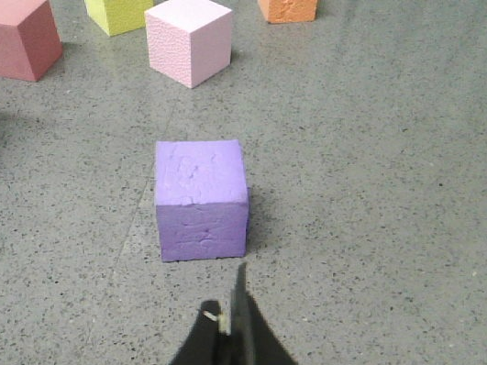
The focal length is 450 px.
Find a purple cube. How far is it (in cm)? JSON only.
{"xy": [202, 192], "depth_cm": 28.1}
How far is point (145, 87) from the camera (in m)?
0.458
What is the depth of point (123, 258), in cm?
31.8
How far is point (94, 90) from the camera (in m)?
0.455
